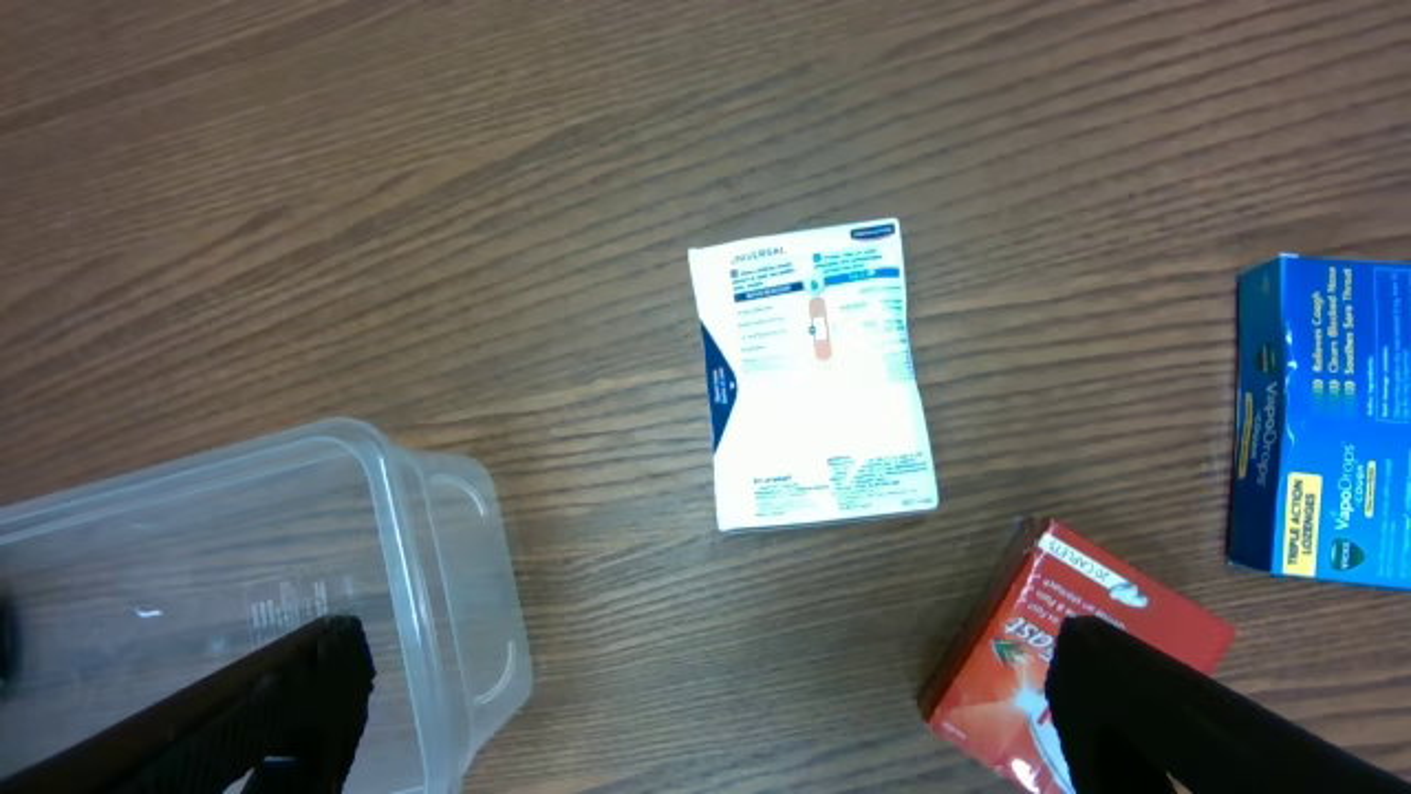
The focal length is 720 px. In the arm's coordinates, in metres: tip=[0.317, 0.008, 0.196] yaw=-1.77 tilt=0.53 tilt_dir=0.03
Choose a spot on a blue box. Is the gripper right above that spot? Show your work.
Blue box: at (1319, 495)
Spot straight below the gripper: (761, 530)
Error right in the picture ≈ 0.190 m
Error up in the picture ≈ 0.016 m
Picture right, in the arm's axes = (cos(yaw), sin(yaw)) = (cos(-1.77), sin(-1.77)) = (-0.198, -0.980)
Picture up, in the arm's axes = (-sin(yaw), cos(yaw)) = (0.980, -0.198)
Move = error right × picture right + error up × picture up = 0.190 × (-0.198, -0.980) + 0.016 × (0.980, -0.198) = (-0.022, -0.189) m
New position = tip + move = (0.317, 0.008) + (-0.022, -0.189) = (0.295, -0.181) m
Length of the move = √((-0.022)² + (-0.189)²) = 0.190 m
Lined up (within 0.02 m)? 0.190 ≥ 0.02, so no
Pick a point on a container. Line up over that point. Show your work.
Container: at (173, 563)
Spot straight below the gripper: (761, 530)
Error right in the picture ≈ -0.284 m
Error up in the picture ≈ -0.027 m
Picture right, in the arm's axes = (cos(yaw), sin(yaw)) = (cos(-1.77), sin(-1.77)) = (-0.198, -0.980)
Picture up, in the arm's axes = (-sin(yaw), cos(yaw)) = (0.980, -0.198)
Move = error right × picture right + error up × picture up = -0.284 × (-0.198, -0.980) + (-0.027) × (0.980, -0.198) = (0.030, 0.284) m
New position = tip + move = (0.317, 0.008) + (0.030, 0.284) = (0.347, 0.292) m
Length of the move = √(0.030² + 0.284²) = 0.286 m
Lined up before the move (within 0.02 m)? 0.286 ≥ 0.02, so no
